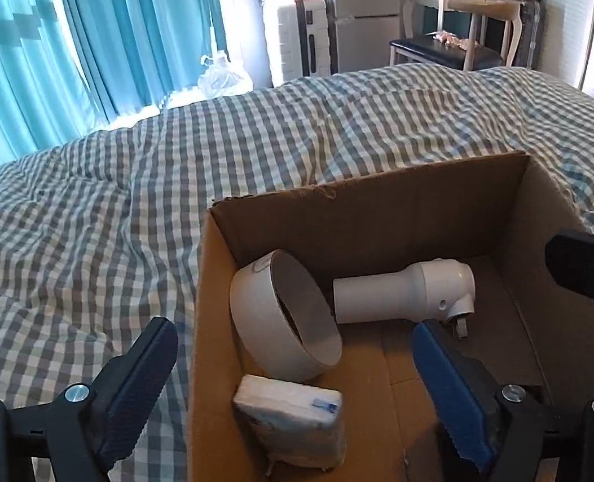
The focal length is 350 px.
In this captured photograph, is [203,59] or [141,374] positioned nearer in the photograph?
[141,374]

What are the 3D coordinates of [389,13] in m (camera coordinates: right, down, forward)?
(0.518, -1.259, 1.577)

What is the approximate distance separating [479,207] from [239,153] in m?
0.27

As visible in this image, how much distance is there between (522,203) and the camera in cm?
21.1

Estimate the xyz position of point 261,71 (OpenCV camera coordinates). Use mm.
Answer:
(-224, -1066, 2003)

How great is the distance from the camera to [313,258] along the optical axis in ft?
0.78

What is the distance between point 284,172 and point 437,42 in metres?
1.55

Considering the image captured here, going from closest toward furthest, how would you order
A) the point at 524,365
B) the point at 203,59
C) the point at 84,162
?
1. the point at 524,365
2. the point at 84,162
3. the point at 203,59

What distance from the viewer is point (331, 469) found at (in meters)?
0.18

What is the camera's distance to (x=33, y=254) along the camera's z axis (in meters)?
0.27

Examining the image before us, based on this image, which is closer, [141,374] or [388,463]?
[141,374]

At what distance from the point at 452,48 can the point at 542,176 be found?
1.56 m

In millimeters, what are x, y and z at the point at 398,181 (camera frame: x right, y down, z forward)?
(62, -36, 203)

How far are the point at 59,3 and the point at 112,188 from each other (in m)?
1.89

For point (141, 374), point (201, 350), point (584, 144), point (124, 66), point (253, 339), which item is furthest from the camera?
point (124, 66)

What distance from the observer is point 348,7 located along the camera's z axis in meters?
1.48

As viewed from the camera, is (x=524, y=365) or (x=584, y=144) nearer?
(x=524, y=365)

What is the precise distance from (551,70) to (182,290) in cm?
285.7

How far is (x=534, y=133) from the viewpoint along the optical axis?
0.40 metres

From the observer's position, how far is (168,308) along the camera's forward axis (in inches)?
10.61

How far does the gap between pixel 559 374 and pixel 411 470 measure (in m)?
0.12

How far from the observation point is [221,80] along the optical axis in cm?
142.2

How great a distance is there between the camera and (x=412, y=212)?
0.723 ft
